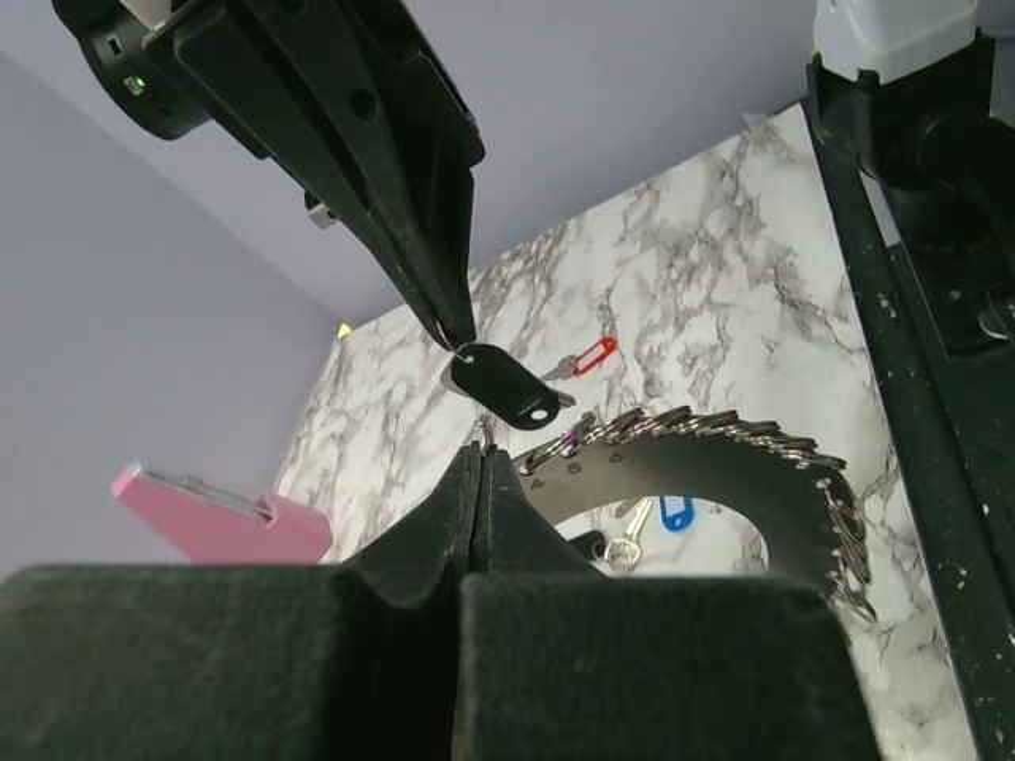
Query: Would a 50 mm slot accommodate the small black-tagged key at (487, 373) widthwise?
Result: yes
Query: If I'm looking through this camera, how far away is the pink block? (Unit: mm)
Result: Roughly 602 mm from the viewpoint.
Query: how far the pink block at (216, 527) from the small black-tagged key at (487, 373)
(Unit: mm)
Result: Best guess: 494 mm.
